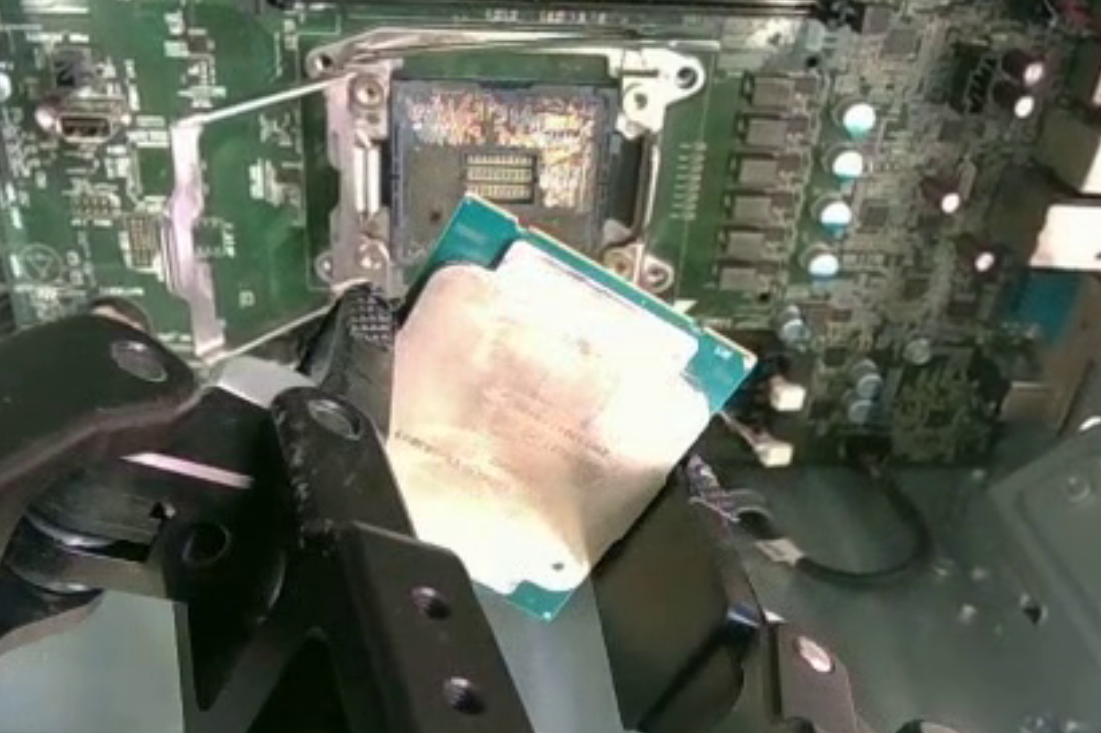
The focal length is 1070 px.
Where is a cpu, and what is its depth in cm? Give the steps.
Pixel: (549, 428)
Edges: (396, 339), (657, 493)
Size in pixels = √((657 − 396)² + (493 − 339)²) = 303 px
Physical size ≈ 4.2 cm
Depth = focal length × physical size / size in pixels = 1070 × 4.2 / 303 = 14.8 cm
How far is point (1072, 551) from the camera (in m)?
0.261
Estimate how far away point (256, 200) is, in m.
0.297
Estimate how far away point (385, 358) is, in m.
0.134
